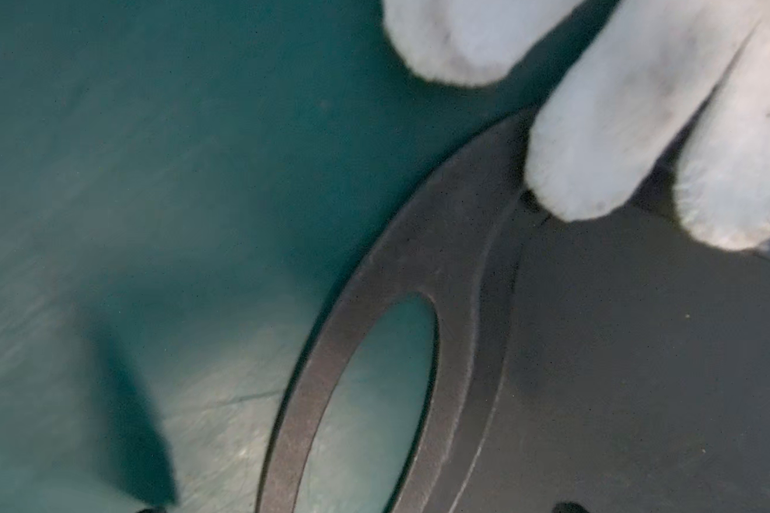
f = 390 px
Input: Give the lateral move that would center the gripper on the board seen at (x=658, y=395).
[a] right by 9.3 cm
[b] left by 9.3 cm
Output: [a]
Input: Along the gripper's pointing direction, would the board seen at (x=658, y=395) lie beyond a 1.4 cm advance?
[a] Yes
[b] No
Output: [a]
